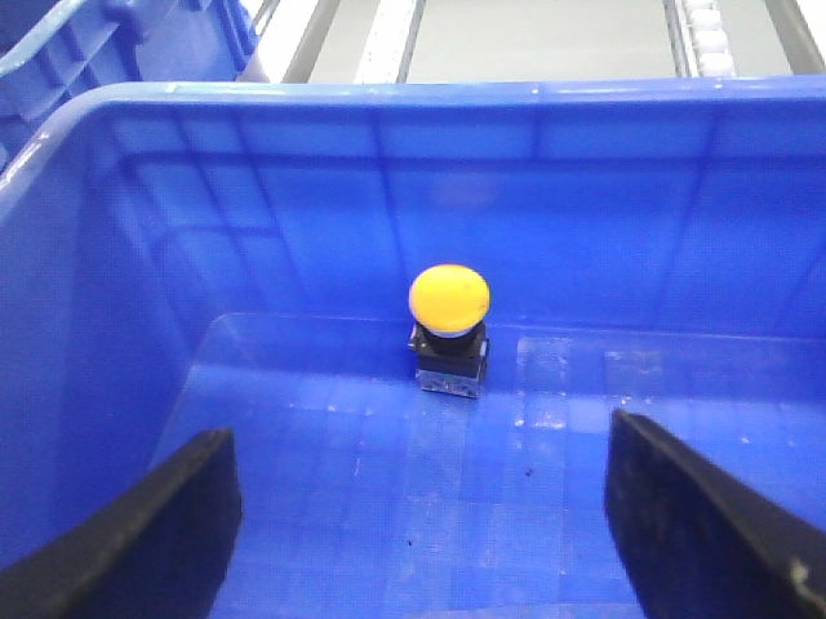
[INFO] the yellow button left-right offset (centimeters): right by 1.4
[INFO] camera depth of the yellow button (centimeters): 30.3
